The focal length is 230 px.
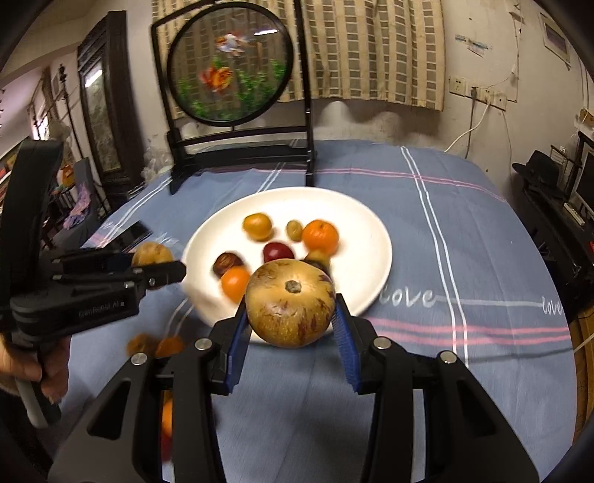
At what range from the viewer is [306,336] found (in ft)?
0.313

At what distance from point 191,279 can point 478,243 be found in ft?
1.294

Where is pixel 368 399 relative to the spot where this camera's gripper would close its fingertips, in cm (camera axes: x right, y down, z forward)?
(6.3, 9.7, 2.5)

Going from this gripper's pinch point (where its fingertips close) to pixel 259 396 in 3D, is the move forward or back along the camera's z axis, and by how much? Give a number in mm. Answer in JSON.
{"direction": "forward", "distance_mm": 40}

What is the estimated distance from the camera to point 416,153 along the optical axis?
48.4 centimetres

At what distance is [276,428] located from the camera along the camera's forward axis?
0.144 m

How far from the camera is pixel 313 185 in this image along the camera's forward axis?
43.5 cm

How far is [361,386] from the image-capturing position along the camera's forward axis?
0.061m

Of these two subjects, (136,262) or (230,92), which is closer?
(136,262)

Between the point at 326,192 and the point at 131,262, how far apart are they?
0.922ft

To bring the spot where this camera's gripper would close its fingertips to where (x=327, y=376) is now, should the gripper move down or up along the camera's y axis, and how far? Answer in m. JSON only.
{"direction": "down", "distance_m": 0.082}

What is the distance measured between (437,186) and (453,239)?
0.495 ft

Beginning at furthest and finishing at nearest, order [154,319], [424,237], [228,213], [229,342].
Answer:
[228,213], [424,237], [154,319], [229,342]

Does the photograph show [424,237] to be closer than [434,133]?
Yes

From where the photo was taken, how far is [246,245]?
316 millimetres

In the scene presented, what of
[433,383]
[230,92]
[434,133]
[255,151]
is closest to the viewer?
[433,383]

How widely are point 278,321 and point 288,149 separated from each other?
17.36 inches

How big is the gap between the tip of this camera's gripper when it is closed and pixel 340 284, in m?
0.130

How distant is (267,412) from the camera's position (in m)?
0.156

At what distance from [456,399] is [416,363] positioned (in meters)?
0.023

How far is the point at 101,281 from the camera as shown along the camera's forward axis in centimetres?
9.3

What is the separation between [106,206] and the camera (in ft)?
5.218

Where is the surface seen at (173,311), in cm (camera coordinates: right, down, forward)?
(-14.5, 8.3, 24.1)

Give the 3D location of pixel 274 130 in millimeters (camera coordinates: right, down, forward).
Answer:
(-41, -235, 438)

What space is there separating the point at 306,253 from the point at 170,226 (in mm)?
258

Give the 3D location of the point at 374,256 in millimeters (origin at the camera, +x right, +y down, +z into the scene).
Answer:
(94, 16, 256)

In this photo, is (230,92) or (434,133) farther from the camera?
(434,133)
